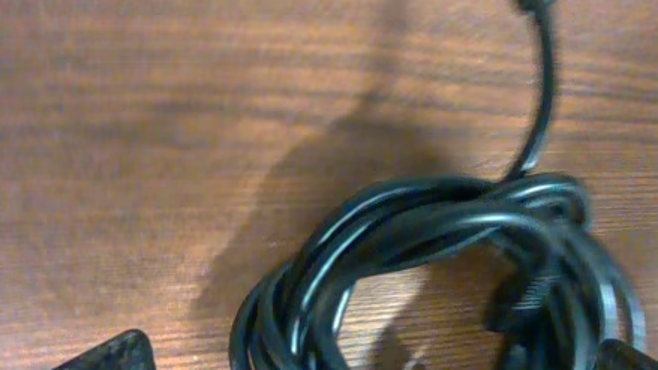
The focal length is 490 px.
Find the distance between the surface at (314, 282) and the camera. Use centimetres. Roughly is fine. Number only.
14

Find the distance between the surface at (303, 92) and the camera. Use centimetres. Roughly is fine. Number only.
17

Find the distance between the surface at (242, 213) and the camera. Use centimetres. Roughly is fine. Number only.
16

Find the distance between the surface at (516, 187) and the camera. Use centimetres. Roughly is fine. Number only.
14

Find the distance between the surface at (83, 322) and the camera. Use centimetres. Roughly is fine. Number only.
15

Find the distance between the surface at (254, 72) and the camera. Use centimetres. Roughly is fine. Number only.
17

